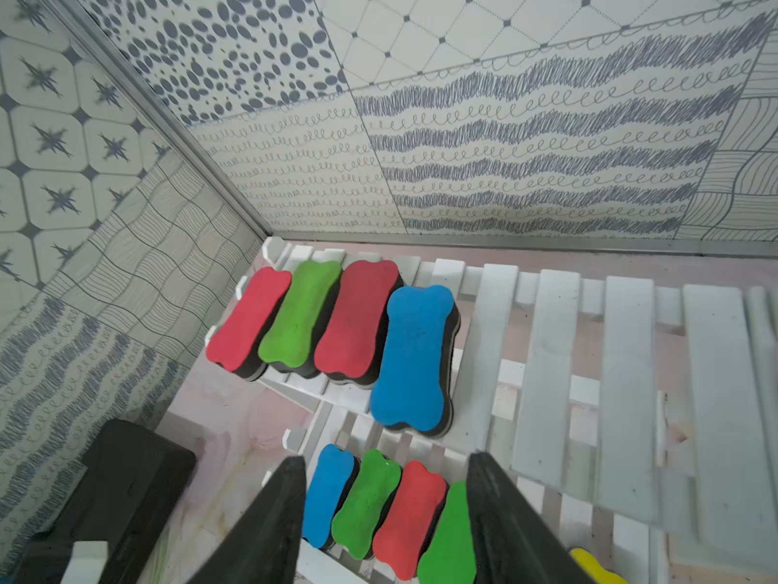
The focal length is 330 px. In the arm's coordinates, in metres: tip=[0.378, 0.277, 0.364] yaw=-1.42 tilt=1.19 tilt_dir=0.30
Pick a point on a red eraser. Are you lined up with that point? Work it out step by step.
Red eraser: at (357, 319)
Going straight down, the gripper lands at: (435, 507)
Gap right in the picture ≈ -0.032 m
Gap up in the picture ≈ 0.084 m
Picture right, in the arm's axes = (cos(yaw), sin(yaw)) = (cos(-1.42), sin(-1.42)) = (0.150, -0.989)
Picture up, in the arm's axes = (-sin(yaw), cos(yaw)) = (0.989, 0.150)
Move = gap right × picture right + gap up × picture up = -0.032 × (0.150, -0.989) + 0.084 × (0.989, 0.150) = (0.078, 0.044) m
Goal = tip + move = (0.378, 0.277) + (0.078, 0.044) = (0.456, 0.321) m
Distance to move = √(0.078² + 0.044²) = 0.090 m
Lined up (within 0.02 m)? 0.090 ≥ 0.02, so no
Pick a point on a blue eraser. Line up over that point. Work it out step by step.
Blue eraser: at (413, 359)
Going straight down, the gripper lands at: (435, 507)
Gap right in the picture ≈ -0.001 m
Gap up in the picture ≈ 0.056 m
Picture right, in the arm's axes = (cos(yaw), sin(yaw)) = (cos(-1.42), sin(-1.42)) = (0.150, -0.989)
Picture up, in the arm's axes = (-sin(yaw), cos(yaw)) = (0.989, 0.150)
Move = gap right × picture right + gap up × picture up = -0.001 × (0.150, -0.989) + 0.056 × (0.989, 0.150) = (0.055, 0.009) m
Goal = tip + move = (0.378, 0.277) + (0.055, 0.009) = (0.433, 0.286) m
Distance to move = √(0.055² + 0.009²) = 0.056 m
Lined up to begin with (within 0.02 m)? 0.056 ≥ 0.02, so no
